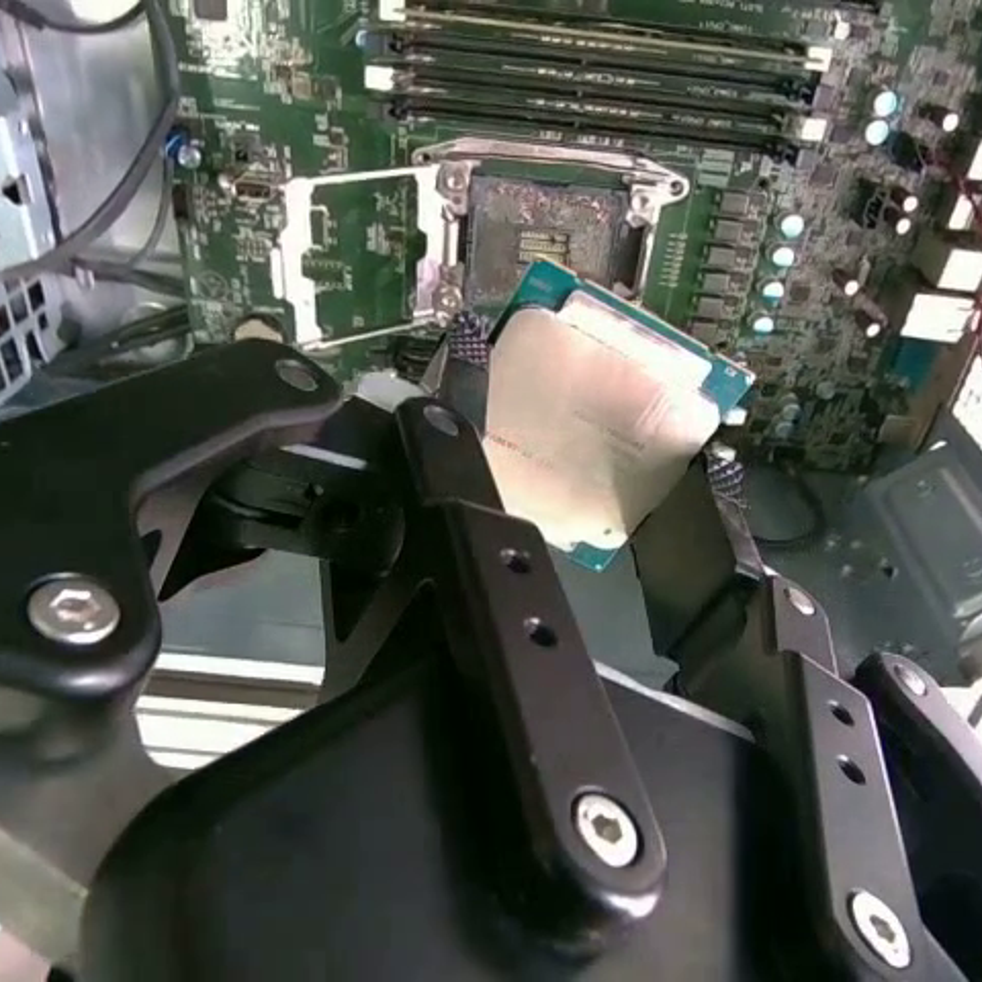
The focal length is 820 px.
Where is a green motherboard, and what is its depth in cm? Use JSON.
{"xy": [696, 154], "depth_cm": 29.5}
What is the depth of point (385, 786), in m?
0.064
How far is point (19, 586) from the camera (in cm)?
6.1
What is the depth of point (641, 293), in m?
0.322
